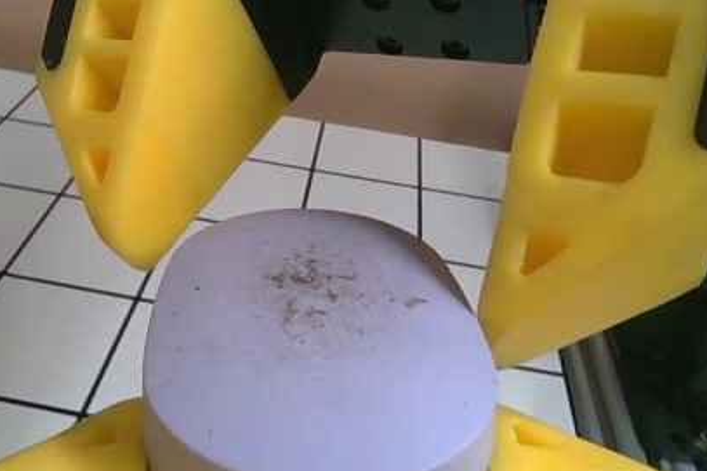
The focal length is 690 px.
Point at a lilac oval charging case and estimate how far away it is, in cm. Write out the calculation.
Location: (322, 376)
Edges: (145, 411), (496, 407)
Apparent size = √((496 - 145)² + (411 - 407)²) = 351 px
Physical size ≈ 3.6 cm
Depth = focal length × physical size / apparent size = 690 × 3.6 / 351 = 7.1 cm
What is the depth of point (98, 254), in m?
0.52
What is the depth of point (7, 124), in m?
0.65
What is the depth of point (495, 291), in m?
0.09
